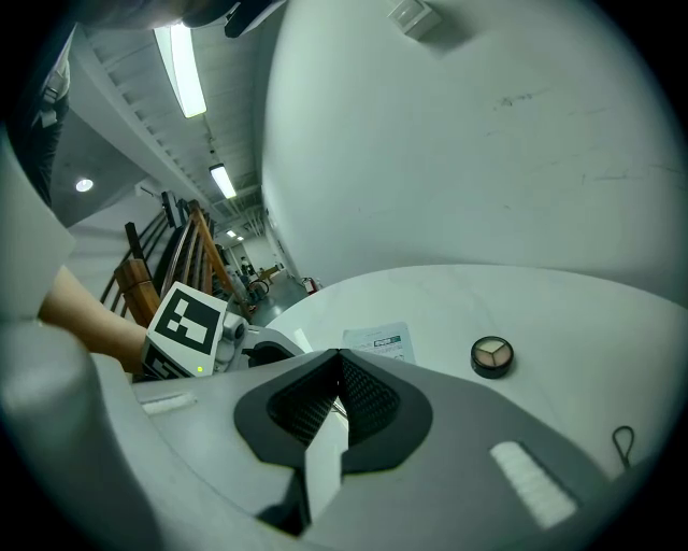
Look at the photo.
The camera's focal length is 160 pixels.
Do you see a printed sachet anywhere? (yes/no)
yes

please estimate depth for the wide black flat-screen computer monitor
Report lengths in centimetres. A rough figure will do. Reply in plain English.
I can't tell, because I don't see any wide black flat-screen computer monitor.

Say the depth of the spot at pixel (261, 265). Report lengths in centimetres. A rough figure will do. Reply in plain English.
It's about 398 centimeters away.

